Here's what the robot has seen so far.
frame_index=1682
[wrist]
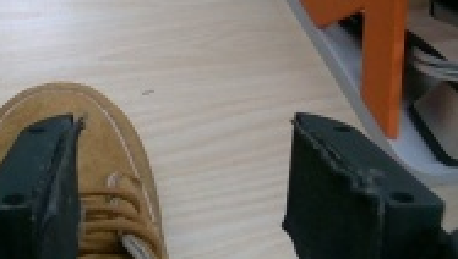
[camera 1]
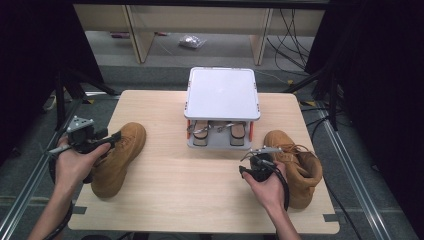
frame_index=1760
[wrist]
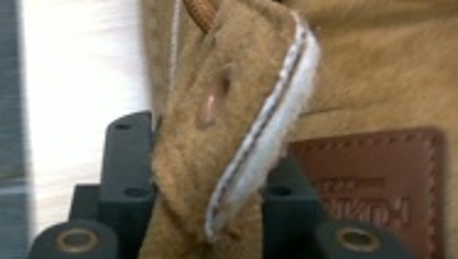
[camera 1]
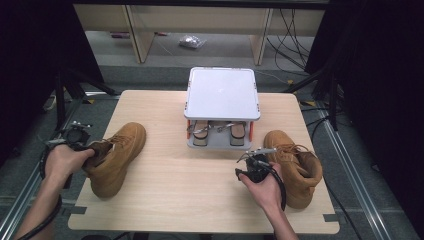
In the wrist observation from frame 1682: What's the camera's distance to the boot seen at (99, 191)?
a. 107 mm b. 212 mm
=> b
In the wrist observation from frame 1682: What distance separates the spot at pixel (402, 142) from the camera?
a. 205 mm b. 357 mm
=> b
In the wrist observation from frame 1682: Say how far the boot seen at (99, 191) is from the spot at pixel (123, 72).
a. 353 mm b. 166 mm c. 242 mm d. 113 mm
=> b
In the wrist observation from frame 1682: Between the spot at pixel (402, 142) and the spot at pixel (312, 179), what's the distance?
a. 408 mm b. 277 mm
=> b
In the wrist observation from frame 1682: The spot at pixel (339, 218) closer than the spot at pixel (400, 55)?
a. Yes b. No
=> a
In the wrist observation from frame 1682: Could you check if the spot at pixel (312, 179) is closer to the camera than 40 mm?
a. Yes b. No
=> b
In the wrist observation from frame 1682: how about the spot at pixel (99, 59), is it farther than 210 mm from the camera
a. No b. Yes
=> b
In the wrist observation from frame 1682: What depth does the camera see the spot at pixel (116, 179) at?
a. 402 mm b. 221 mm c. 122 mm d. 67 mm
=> b
